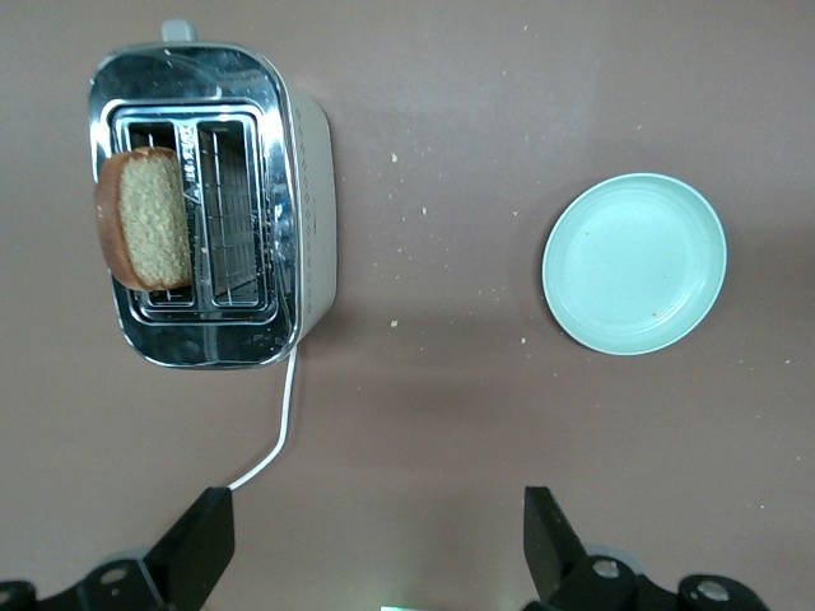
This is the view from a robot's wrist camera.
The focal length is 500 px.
Centring the toaster horizontally in the photo means moving it to the right.
Horizontal direction the bread slice must be moved in the image to align with the gripper: right.
Gripper direction (vertical, image) to get away from the bread slice: down.
